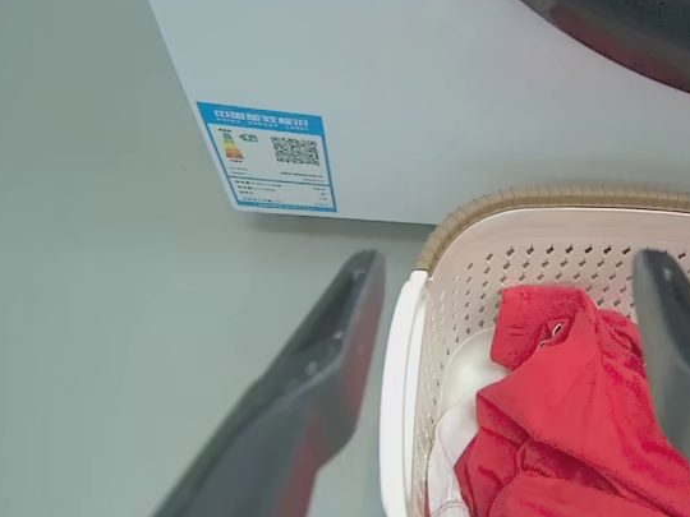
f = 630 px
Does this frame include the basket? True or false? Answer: True
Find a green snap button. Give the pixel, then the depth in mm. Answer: This image doesn't seem to have a green snap button in it.
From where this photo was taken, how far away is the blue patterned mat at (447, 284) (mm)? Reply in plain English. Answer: I can't spot any blue patterned mat.
